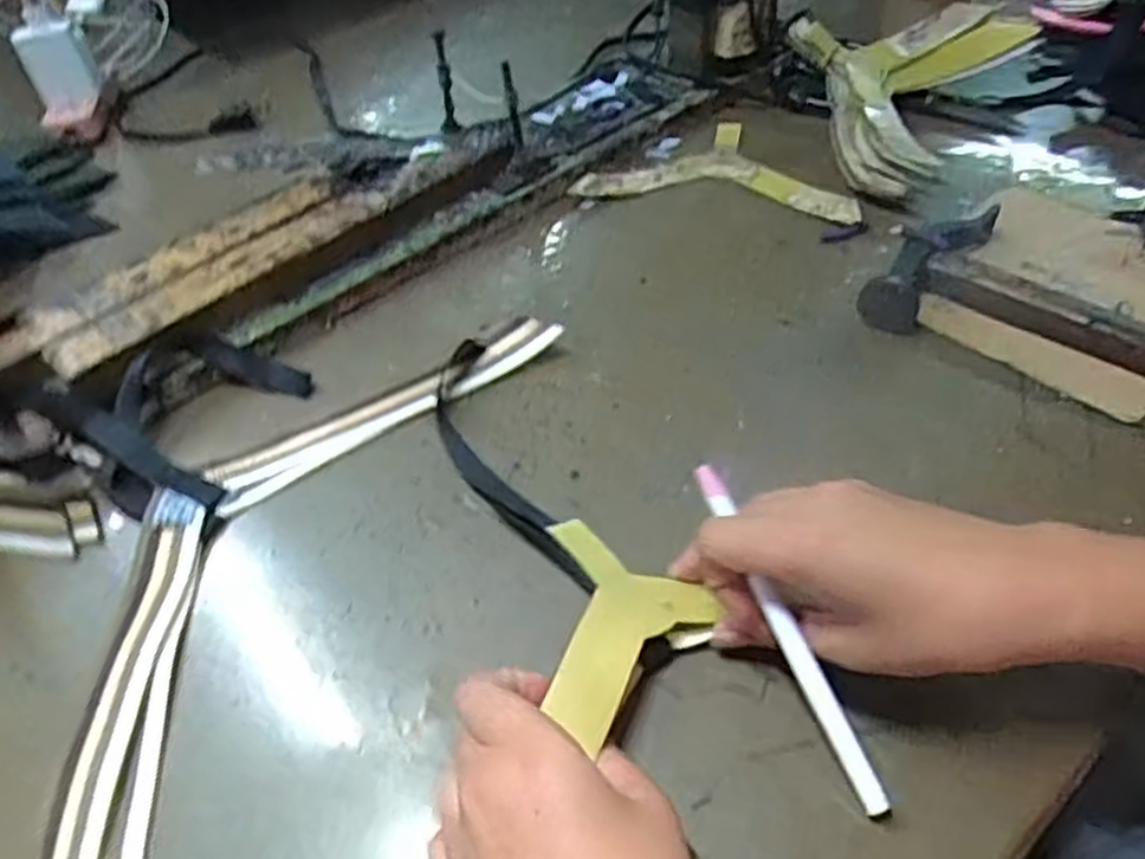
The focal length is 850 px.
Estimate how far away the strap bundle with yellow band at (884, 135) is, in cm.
63.5
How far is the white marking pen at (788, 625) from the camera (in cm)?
32.3
